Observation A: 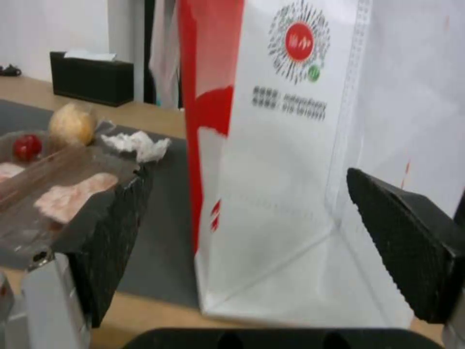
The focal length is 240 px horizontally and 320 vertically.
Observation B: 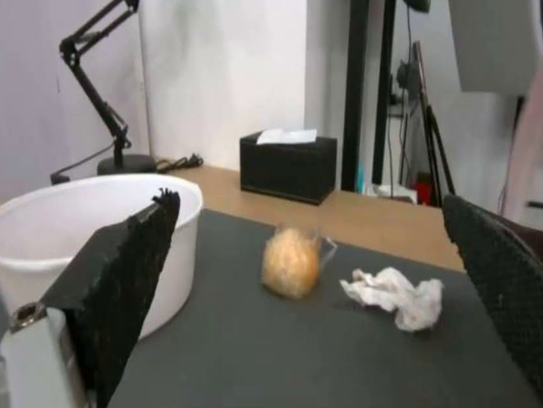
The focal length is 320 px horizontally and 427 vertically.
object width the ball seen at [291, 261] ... 7.5 cm
